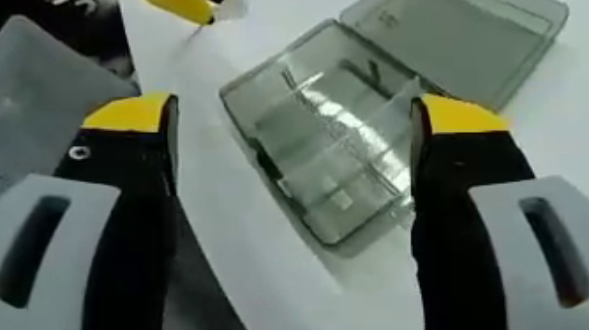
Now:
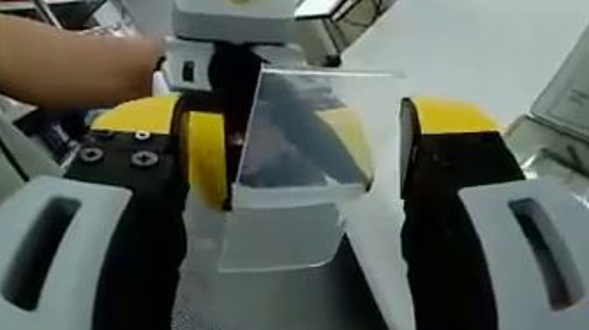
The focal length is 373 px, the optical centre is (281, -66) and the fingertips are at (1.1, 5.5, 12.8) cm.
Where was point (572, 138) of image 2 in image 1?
[376, 54]
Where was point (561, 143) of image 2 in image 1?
[364, 57]
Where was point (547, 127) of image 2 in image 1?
[353, 38]
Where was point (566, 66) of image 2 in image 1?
out of view
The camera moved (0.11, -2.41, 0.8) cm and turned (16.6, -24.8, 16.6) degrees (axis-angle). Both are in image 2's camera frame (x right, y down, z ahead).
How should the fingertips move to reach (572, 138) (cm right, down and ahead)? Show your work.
Match in image 1: (376, 54)
Lens distortion: too large to triangulate
Estimated depth ≈ 17.2 cm
Right of the camera ≈ 20.5 cm
Down from the camera ≈ 14.4 cm
From the fingertips = (right, down, depth) - fingertips = (20.5, 14.4, 17.2) - (1.1, 5.5, 12.8) = (19.4, 8.9, 4.4) cm
Would the fingertips close on that exact spot? no
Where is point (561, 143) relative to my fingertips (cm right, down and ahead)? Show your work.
Match in image 1: (364, 57)
Lens distortion: too large to triangulate
Estimated depth ≈ 18.6 cm
Right of the camera ≈ 20.9 cm
Down from the camera ≈ 15.7 cm
From the fingertips = (right, down, depth) - fingertips = (20.9, 15.7, 18.6) - (1.1, 5.5, 12.8) = (19.8, 10.2, 5.8) cm
Would the fingertips close on that exact spot? no
